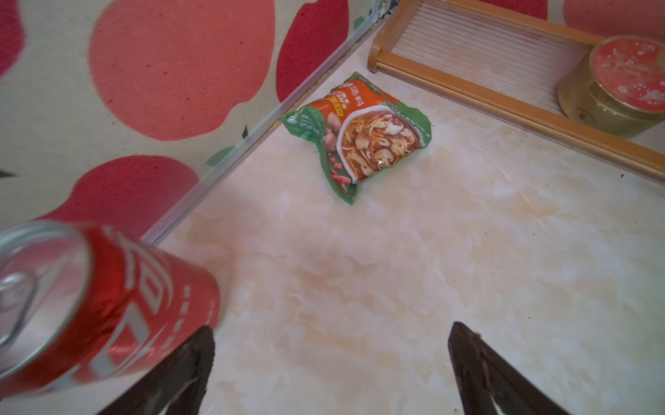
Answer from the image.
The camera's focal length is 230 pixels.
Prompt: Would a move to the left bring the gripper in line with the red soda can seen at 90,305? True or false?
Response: True

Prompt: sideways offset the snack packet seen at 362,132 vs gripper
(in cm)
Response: Right 3.5 centimeters

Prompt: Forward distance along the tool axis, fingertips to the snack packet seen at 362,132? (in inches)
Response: Around 7.2 inches

